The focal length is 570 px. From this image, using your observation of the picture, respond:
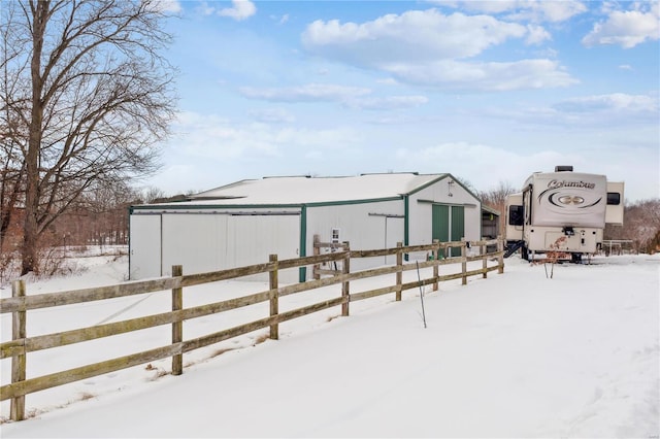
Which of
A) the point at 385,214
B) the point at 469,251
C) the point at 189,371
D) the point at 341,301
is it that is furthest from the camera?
the point at 469,251

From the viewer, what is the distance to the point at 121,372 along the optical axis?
6.82 meters

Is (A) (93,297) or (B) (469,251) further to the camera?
(B) (469,251)

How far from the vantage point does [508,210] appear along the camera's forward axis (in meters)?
22.8

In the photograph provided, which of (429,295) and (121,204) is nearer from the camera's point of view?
(429,295)

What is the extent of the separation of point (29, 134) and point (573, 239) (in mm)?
19352

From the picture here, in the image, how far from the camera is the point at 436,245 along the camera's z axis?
12.6 m

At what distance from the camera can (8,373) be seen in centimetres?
739

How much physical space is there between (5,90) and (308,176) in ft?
50.7

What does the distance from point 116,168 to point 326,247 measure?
975 cm

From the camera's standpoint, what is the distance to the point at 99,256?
3136 centimetres

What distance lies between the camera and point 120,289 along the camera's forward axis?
5.54 meters

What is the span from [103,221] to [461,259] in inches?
1628

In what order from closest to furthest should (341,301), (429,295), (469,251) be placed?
(341,301), (429,295), (469,251)

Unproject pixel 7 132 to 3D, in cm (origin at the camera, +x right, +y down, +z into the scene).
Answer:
(-1122, -303, 1981)

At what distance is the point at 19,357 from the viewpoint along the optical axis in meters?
4.67

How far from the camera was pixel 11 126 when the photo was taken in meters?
20.0

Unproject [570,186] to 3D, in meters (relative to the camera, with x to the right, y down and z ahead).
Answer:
(8.08, -1.12, 19.09)

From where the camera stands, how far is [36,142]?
67.5 ft

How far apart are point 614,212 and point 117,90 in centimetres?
1874

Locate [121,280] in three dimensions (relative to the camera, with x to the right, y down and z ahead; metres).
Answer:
(-7.21, 2.12, 19.66)

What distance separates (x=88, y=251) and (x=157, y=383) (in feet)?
117

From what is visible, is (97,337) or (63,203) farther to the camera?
(63,203)
